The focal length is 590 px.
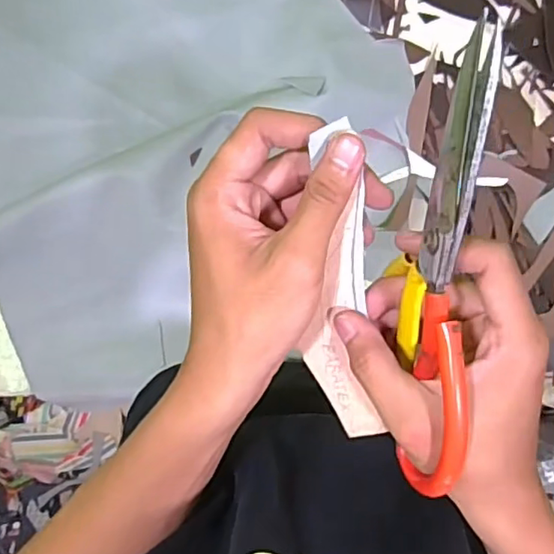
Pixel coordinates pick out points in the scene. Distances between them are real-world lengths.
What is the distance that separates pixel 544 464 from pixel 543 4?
36.46 inches

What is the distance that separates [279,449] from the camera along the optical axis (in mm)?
372

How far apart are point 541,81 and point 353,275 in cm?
49.7

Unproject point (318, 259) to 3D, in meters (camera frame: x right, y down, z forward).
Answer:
(0.020, -0.008, 0.259)

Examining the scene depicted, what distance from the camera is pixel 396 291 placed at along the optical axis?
293mm

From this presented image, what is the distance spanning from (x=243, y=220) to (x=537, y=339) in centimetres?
14.2

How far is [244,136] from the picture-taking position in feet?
0.88

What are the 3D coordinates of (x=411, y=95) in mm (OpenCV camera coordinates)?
(151, -199, 639)

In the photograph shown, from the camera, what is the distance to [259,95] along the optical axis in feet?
1.98

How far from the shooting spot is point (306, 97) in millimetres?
593

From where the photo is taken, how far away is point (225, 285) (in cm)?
26.3

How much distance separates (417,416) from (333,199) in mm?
104

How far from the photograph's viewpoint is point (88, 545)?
305 millimetres

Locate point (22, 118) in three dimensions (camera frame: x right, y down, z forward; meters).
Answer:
(-0.252, -0.160, 0.629)

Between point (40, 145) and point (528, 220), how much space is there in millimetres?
521

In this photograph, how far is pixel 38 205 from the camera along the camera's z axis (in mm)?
592

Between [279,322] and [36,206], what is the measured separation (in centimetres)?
41.0

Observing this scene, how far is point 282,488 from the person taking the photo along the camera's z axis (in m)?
0.34
